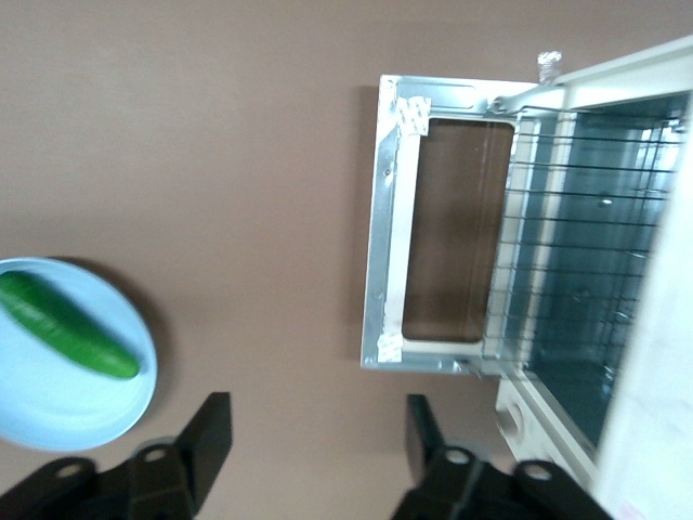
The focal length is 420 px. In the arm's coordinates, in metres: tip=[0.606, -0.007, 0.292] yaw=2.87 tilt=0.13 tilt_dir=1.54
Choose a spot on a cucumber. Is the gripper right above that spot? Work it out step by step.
Cucumber: at (41, 309)
Going straight down, the gripper lands at: (334, 239)
Error right in the picture ~ -0.299 m
Error up in the picture ~ -0.058 m
Picture right, in the arm's axes = (cos(yaw), sin(yaw)) = (cos(2.87), sin(2.87)) = (-0.963, 0.268)
Picture up, in the arm's axes = (-sin(yaw), cos(yaw)) = (-0.268, -0.963)
Move = error right * picture right + error up * picture up = -0.299 * (-0.963, 0.268) + (-0.058) * (-0.268, -0.963) = (0.303, -0.024) m
New position = tip + move = (0.606, -0.007) + (0.303, -0.024) = (0.909, -0.031) m
Distance to move = sqrt(0.303**2 + (-0.024)**2) = 0.304 m
Lined up (within 0.02 m)? 0.304 >= 0.02, so no
